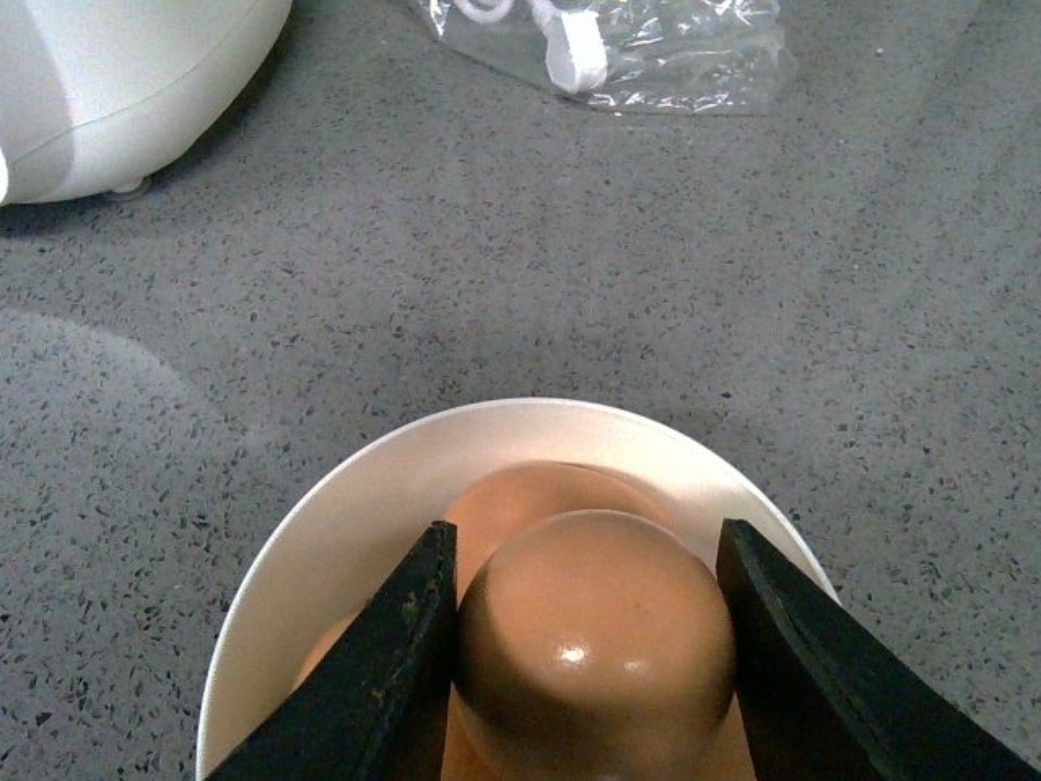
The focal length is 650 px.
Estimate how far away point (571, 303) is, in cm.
22.2
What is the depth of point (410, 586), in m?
0.082
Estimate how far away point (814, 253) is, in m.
0.237
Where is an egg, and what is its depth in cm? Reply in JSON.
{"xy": [594, 671], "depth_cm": 7.8}
